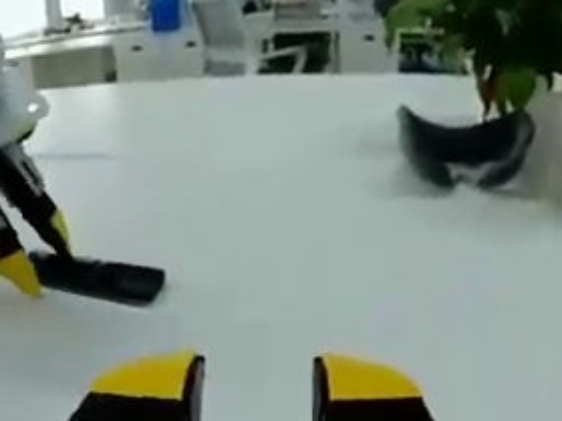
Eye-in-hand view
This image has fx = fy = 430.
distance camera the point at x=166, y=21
314.7 cm

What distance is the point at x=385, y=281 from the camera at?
35.6 cm

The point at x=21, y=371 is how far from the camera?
25.8 cm

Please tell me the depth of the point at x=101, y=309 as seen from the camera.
32.7 cm

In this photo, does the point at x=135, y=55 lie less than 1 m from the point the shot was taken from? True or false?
False

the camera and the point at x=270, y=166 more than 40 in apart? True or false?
False

